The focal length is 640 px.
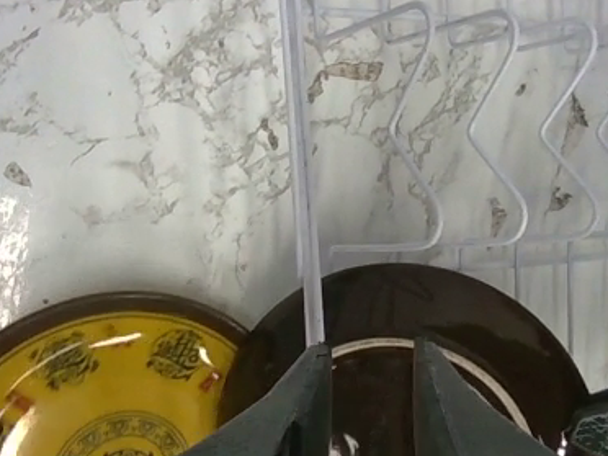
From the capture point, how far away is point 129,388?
0.263m

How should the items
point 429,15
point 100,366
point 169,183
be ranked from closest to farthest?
point 100,366
point 169,183
point 429,15

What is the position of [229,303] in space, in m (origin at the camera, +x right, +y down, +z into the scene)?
(-0.032, 0.033, 0.285)

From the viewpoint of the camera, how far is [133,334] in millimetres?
263

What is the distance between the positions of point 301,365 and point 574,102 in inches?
10.13

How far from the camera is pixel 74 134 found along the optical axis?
0.272 meters

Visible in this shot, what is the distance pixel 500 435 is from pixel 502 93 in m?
0.256

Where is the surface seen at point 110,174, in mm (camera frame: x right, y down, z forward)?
(-78, -21, 275)

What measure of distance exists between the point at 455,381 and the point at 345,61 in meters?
0.211

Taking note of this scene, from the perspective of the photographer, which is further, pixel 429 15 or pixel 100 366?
pixel 429 15

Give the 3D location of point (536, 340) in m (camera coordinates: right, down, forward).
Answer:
(0.084, 0.041, 0.222)

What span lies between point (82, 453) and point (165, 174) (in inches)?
4.65

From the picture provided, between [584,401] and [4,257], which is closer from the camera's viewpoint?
[584,401]

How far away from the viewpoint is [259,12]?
0.945 ft

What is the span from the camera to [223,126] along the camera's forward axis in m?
0.285

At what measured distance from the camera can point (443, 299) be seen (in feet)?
0.722

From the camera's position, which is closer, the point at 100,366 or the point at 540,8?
the point at 100,366

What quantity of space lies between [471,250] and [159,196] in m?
0.148

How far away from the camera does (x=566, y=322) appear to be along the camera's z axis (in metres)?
0.321

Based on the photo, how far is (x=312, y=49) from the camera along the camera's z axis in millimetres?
294

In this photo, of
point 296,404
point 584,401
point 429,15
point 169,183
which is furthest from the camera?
point 429,15

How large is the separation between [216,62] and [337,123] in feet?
0.190

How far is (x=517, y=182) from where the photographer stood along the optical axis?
1.033ft
